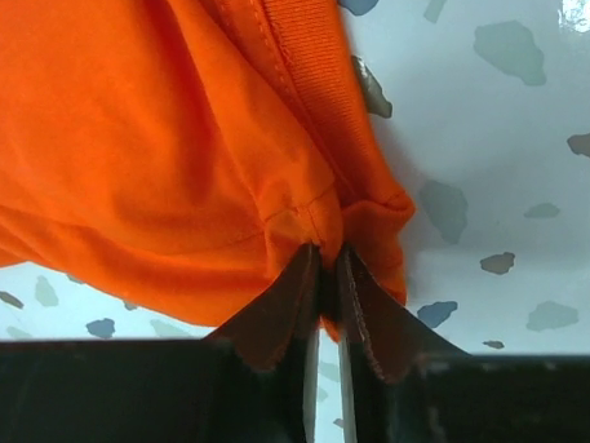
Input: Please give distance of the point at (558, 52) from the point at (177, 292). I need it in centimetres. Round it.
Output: 13
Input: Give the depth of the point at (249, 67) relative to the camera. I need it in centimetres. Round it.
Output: 13
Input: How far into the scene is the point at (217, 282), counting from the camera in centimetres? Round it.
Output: 17
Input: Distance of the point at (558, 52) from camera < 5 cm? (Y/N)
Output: N.
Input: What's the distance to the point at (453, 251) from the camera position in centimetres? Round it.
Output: 15
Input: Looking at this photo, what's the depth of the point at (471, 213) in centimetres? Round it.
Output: 14
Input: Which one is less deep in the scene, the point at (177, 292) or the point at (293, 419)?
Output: point at (293, 419)
